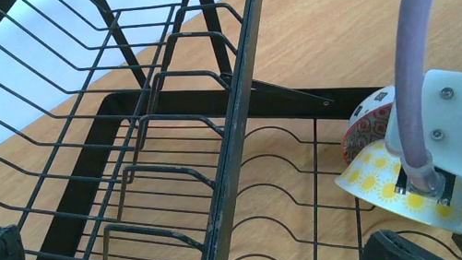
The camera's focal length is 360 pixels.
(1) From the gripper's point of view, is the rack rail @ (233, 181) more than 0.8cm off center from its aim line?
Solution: Yep
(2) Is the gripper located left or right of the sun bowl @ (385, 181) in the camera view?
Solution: left
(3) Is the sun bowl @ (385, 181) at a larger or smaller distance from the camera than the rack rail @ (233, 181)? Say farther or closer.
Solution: farther
